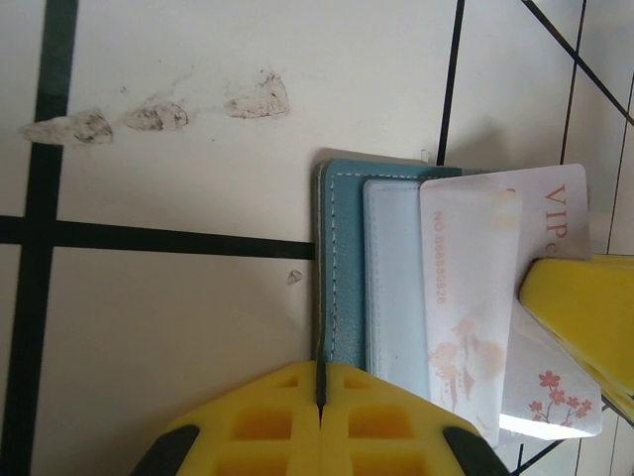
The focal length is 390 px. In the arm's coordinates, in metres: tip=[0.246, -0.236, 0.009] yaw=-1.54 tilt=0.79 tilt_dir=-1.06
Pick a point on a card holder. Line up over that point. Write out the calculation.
Card holder: at (343, 258)
Going straight down, the gripper lands at: (313, 378)
Error right in the picture ≈ 0.006 m
Error up in the picture ≈ 0.029 m
Picture right, in the arm's axes = (cos(yaw), sin(yaw)) = (cos(-1.54), sin(-1.54)) = (0.031, -1.000)
Picture up, in the arm's axes = (-sin(yaw), cos(yaw)) = (1.000, 0.031)
Move = error right × picture right + error up × picture up = 0.006 × (0.031, -1.000) + 0.029 × (1.000, 0.031) = (0.029, -0.005) m
New position = tip + move = (0.246, -0.236) + (0.029, -0.005) = (0.275, -0.241) m
Distance to move = √(0.029² + (-0.005)²) = 0.029 m
Lined up before the move (within 0.02 m)? 0.029 ≥ 0.02, so no
